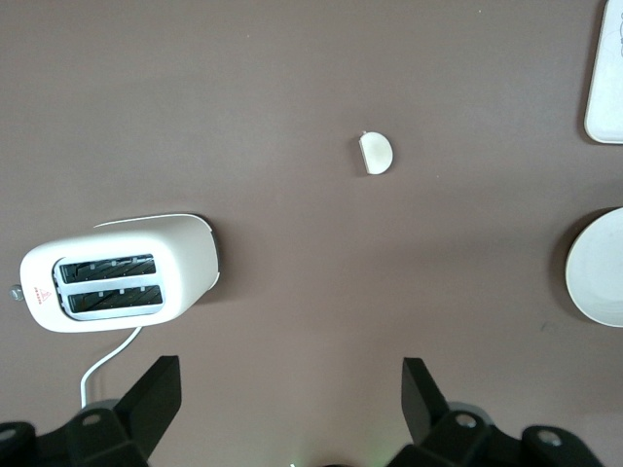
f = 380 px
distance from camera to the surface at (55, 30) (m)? The surface at (55, 30) has a depth from the camera of 0.574 metres.
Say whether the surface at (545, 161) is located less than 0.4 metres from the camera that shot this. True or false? false
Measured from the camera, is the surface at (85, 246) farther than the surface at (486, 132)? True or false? false
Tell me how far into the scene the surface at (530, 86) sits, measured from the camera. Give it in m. From the viewpoint of this photo, the surface at (530, 86) is 0.562 metres away.
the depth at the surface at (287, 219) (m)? The camera sees the surface at (287, 219) at a depth of 0.616 metres.
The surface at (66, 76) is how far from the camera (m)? From the lens, the surface at (66, 76) is about 0.586 metres away.
